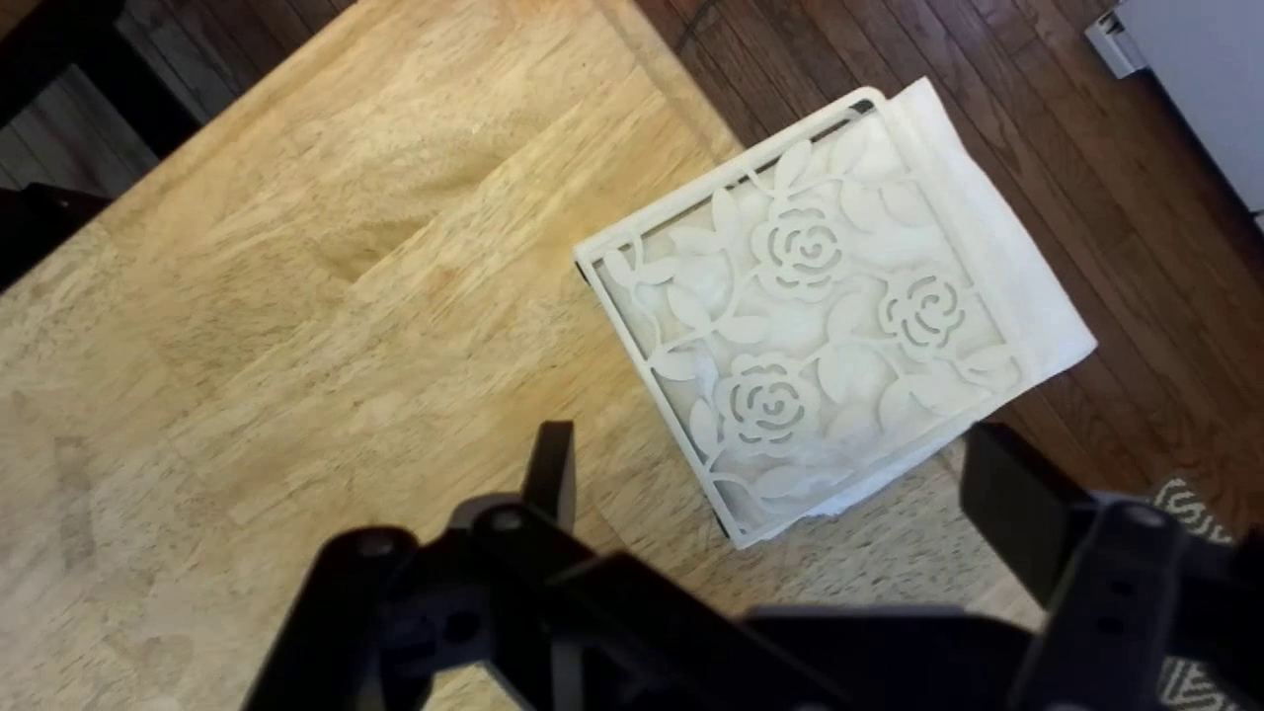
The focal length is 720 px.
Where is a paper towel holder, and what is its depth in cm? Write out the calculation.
Position in the image: (809, 334)
Endpoints: (731, 161), (898, 460)
Size in the image = sqrt((898 - 731)^2 + (460 - 161)^2) = 342 px
Actual size ≈ 15.6 cm
Distance = focal length * actual size / size in the image = 720 * 15.6 / 342 = 32.8 cm
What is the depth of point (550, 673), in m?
0.101
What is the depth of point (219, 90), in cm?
129.3
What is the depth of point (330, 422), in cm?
37.1
